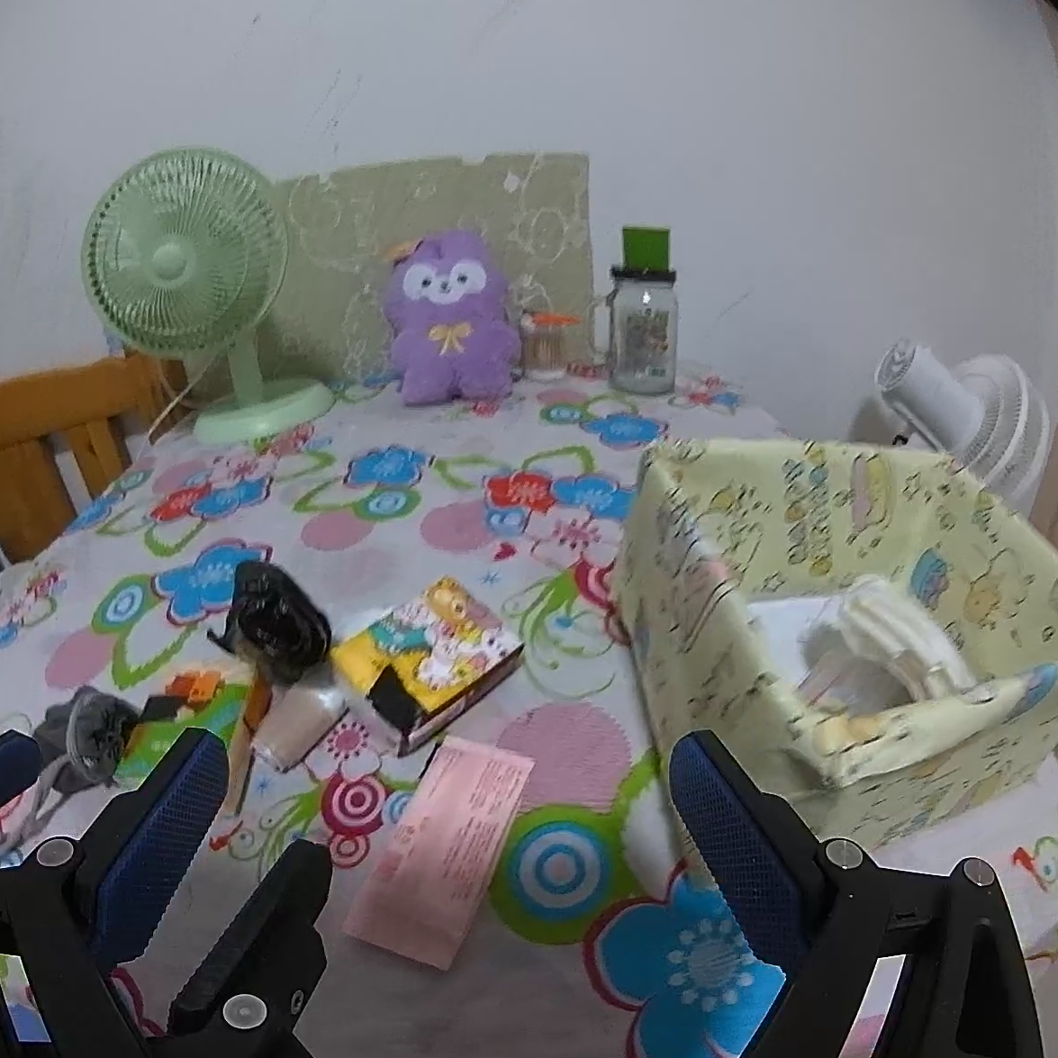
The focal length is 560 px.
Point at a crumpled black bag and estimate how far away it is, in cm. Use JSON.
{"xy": [277, 625], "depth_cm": 21.3}
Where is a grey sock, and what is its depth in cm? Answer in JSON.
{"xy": [84, 728], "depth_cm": 20.0}
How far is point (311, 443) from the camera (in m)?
0.52
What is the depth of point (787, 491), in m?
0.22
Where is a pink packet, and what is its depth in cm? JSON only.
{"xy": [444, 850], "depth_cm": 17.9}
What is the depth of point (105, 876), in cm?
6.3
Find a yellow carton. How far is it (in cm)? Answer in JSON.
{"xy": [426, 656], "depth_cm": 23.2}
